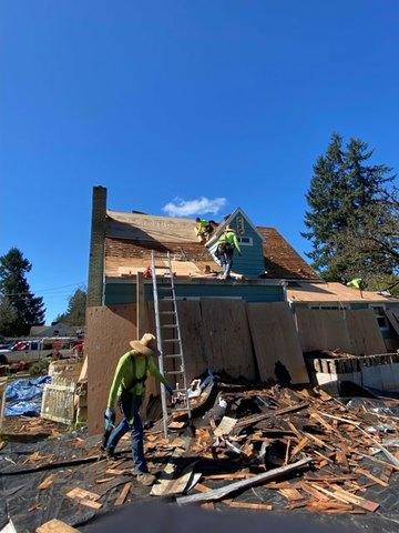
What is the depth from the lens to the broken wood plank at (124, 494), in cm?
499.2
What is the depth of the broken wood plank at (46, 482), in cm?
566.2
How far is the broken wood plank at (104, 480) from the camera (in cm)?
543.8
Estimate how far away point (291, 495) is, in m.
4.885
